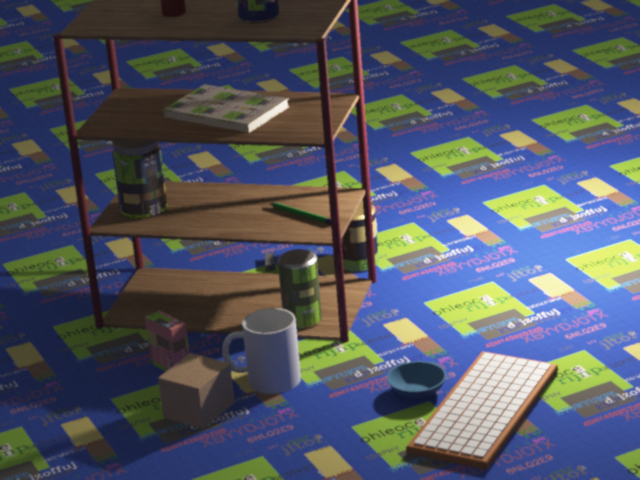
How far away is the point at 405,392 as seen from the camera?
2914mm

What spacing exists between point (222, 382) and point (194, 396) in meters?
0.06

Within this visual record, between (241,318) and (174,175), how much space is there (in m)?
0.66

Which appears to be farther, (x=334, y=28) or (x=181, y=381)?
(x=334, y=28)

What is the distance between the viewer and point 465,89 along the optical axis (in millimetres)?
4084

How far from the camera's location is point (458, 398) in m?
2.90

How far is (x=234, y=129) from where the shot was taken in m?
3.05

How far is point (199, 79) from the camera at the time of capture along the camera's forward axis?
4.26m

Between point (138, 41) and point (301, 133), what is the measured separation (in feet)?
5.21

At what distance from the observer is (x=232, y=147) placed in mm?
3894

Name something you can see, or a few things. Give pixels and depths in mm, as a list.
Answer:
- box (166, 340): 3040 mm
- pen (301, 213): 3140 mm

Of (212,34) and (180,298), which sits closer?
(212,34)

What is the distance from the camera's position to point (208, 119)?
3071 mm

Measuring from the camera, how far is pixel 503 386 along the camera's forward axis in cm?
292.3

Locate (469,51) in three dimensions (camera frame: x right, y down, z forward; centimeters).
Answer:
(34.2, -43.1, 428.9)

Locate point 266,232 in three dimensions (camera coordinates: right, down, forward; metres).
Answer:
(-0.088, -0.012, 3.102)

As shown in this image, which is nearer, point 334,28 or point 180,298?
point 180,298

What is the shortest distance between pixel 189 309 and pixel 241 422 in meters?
0.39
